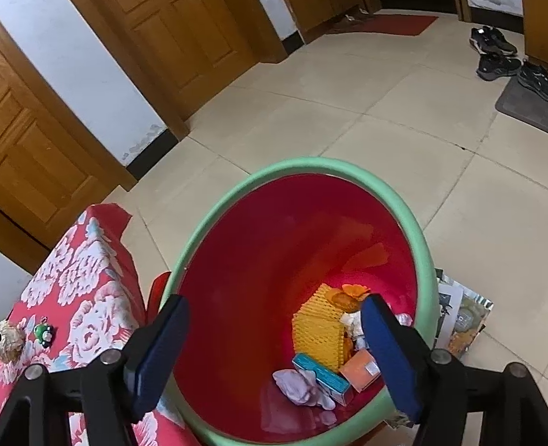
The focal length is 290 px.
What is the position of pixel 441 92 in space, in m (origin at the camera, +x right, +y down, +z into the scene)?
(0.711, -0.555, 1.009)

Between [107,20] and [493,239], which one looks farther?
[107,20]

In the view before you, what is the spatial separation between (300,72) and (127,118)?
105.9 cm

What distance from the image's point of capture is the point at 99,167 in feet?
5.398

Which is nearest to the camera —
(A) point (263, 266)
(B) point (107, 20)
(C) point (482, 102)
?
(A) point (263, 266)

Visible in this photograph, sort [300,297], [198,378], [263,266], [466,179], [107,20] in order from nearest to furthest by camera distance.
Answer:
1. [198,378]
2. [263,266]
3. [300,297]
4. [466,179]
5. [107,20]

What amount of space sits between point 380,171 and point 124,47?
145.7cm

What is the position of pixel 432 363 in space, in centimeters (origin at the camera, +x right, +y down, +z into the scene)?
(4.5, 4.0, 6.8)

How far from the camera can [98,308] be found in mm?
250

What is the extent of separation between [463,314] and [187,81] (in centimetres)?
198.8

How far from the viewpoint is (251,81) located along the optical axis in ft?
5.955

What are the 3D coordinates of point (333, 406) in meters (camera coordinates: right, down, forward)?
(0.078, 0.239, 0.325)

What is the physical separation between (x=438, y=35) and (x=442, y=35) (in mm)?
22

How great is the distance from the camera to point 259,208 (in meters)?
0.303

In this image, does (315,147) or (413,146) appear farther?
(315,147)

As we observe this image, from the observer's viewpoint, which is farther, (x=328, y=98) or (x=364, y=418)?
(x=328, y=98)

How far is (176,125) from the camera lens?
1.666m

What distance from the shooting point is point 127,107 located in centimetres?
143.1

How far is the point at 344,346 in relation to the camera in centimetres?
36.1

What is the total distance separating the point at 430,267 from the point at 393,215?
1.85 inches

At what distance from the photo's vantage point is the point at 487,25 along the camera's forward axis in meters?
1.193

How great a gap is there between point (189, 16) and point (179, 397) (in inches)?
81.84

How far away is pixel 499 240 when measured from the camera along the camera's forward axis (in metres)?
0.600
